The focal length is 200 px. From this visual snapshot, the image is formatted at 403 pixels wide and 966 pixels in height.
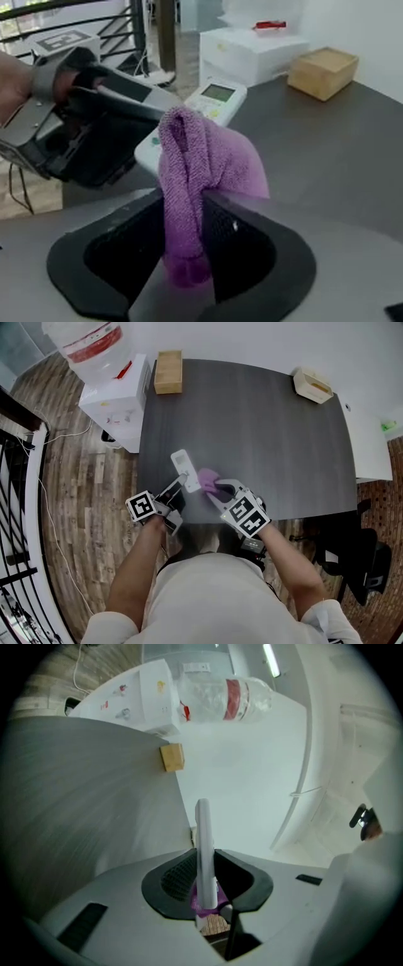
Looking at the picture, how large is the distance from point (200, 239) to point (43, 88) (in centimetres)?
15.4

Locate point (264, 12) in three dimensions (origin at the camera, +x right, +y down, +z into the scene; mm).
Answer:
(199, -417, 451)

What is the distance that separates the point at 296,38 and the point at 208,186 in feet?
2.175

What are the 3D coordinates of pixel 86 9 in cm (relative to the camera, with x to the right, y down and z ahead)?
(-127.3, -157.1, 147.8)

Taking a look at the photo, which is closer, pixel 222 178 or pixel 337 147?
pixel 222 178

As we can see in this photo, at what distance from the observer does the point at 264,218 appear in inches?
3.30

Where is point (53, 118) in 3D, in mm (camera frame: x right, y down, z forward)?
(-110, -25, 122)

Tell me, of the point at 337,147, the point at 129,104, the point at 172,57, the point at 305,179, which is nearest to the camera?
the point at 129,104

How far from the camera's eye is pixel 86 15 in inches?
59.82

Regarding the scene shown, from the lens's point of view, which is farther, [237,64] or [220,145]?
[237,64]

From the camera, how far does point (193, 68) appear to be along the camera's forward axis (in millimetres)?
2526

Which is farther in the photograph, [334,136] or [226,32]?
[226,32]

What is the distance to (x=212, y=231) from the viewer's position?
0.348 feet

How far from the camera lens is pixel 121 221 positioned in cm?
7.8

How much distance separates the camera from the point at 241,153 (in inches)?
4.82

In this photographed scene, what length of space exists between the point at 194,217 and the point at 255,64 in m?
0.486

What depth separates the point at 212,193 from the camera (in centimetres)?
10.8

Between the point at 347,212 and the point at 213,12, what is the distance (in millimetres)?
4224

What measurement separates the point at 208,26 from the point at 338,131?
423.6 cm

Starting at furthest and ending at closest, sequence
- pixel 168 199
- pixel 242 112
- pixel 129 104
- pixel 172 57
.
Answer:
1. pixel 172 57
2. pixel 242 112
3. pixel 129 104
4. pixel 168 199

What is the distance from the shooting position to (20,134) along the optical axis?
0.365 ft

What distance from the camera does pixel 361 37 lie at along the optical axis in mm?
421

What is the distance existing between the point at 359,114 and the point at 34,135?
56.6cm
